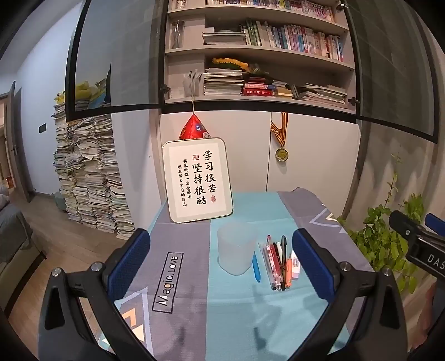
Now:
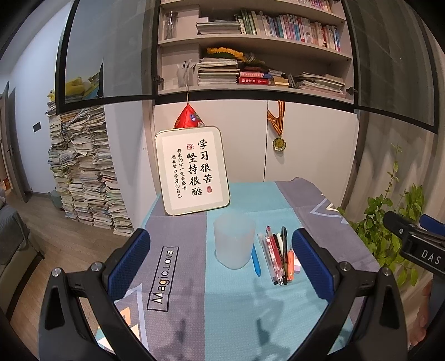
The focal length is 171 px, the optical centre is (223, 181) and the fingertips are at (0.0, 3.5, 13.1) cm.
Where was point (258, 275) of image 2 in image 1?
[258, 281]
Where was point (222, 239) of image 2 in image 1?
[224, 246]
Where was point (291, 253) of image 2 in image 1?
[289, 260]
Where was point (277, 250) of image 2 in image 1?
[276, 258]
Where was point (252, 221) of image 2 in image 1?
[253, 230]
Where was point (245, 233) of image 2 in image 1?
[247, 241]
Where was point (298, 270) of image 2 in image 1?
[296, 276]
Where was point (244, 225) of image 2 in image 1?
[247, 233]
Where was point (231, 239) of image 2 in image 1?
[233, 247]
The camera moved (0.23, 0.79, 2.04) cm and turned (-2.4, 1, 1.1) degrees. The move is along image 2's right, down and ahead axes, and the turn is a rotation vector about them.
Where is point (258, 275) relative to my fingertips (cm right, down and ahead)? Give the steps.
Match in image 1: (258, 281)
Lens distortion: too large to triangulate
Depth ≈ 28.4 cm
Right of the camera ≈ 6.7 cm
Down from the camera ≈ 17.9 cm
From the fingertips = (right, down, depth) - fingertips = (6.7, 17.9, 28.4) - (0.0, 3.5, 13.1) = (6.7, 14.4, 15.3) cm
Between the fingers? no
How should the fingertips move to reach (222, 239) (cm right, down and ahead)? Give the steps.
Match in image 1: (224, 246)
Lens distortion: small
Corrected for the turn = (224, 246) rotated by (2.4, -1, -1.1) degrees = (222, 238)
Disparity in y = 238 - 239 = -1 px, too small to triangulate
Depth ≈ 26.7 cm
Right of the camera ≈ -0.2 cm
Down from the camera ≈ 9.5 cm
From the fingertips = (right, down, depth) - fingertips = (-0.2, 9.5, 26.7) - (0.0, 3.5, 13.1) = (-0.2, 6.0, 13.6) cm
Between the fingers? no
